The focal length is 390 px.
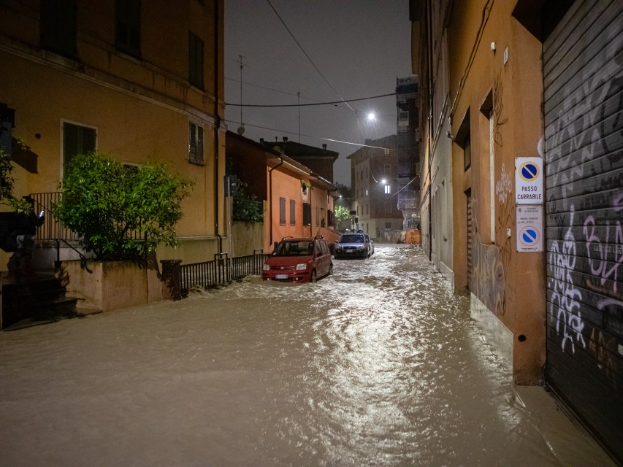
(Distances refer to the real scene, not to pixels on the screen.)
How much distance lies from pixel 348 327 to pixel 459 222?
4.85m

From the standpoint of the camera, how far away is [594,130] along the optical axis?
3.13 m

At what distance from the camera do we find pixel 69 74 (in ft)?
36.1

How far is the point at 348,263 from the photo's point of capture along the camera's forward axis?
21217mm

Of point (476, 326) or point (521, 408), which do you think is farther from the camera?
point (476, 326)

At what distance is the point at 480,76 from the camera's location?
252 inches

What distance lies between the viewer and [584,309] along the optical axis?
328cm

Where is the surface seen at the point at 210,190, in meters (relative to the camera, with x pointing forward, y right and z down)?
(16.27, -4.22, -1.82)

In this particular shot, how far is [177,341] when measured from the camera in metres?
6.09

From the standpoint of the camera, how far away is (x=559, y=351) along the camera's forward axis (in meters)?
3.79

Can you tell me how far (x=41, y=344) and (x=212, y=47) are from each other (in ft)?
47.6

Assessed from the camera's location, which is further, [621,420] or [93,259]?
[93,259]

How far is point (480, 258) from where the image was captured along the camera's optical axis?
6.86 meters

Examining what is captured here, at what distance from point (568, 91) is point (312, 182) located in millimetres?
26182

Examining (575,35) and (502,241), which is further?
(502,241)

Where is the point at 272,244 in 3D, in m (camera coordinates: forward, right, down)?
(21.21, -2.11, 0.58)

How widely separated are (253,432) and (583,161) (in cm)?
365

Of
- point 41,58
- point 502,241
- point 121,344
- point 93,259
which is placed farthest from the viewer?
point 41,58

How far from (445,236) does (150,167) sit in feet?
31.2

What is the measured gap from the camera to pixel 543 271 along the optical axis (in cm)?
414

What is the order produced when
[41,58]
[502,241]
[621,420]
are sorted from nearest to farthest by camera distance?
[621,420]
[502,241]
[41,58]

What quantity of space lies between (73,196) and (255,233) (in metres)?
11.0

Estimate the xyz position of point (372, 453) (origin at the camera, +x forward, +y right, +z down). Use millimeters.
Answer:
(2992, 473, 1697)
